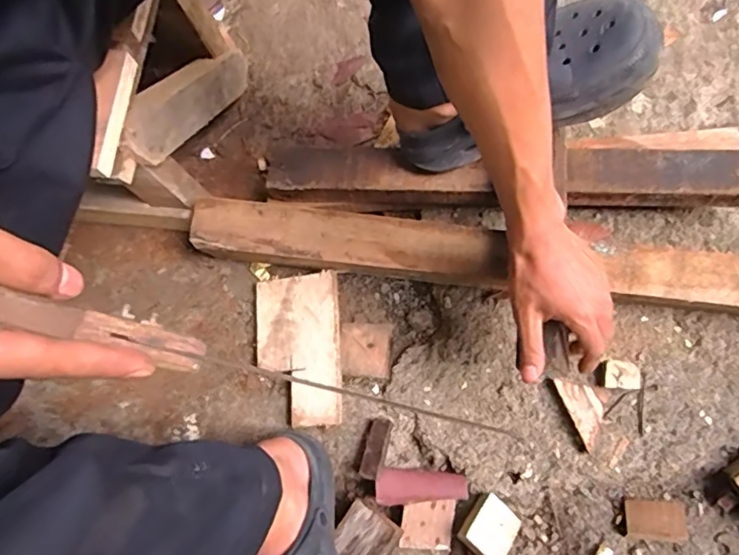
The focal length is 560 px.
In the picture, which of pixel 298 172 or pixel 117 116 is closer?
pixel 117 116

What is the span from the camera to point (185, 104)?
2.060 feet

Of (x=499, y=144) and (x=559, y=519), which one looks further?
(x=559, y=519)

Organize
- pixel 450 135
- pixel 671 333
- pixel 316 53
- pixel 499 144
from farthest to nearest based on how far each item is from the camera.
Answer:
pixel 316 53 → pixel 671 333 → pixel 450 135 → pixel 499 144

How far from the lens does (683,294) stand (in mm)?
563

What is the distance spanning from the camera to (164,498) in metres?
0.407

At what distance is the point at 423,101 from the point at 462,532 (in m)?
0.443

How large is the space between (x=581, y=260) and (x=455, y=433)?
264mm

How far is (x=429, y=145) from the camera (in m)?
0.591

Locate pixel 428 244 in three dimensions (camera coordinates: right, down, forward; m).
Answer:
(0.067, -0.036, 0.609)

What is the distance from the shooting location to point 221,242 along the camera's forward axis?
644mm

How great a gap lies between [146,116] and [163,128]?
1.18 inches

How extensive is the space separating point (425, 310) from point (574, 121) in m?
0.278

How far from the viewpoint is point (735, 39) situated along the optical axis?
0.712 m

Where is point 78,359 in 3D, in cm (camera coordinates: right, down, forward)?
(-12.8, 3.6, 25.9)

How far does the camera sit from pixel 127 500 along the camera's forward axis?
14.97 inches

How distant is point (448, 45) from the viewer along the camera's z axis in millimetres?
349

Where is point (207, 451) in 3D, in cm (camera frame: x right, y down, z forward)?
(-13.8, 15.1, 49.4)

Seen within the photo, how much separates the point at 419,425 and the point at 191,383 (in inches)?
10.85

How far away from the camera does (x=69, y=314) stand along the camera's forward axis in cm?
26.9

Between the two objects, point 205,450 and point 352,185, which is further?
point 352,185

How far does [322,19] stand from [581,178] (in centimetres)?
43.7

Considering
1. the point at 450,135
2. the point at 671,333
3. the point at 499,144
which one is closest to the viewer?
the point at 499,144
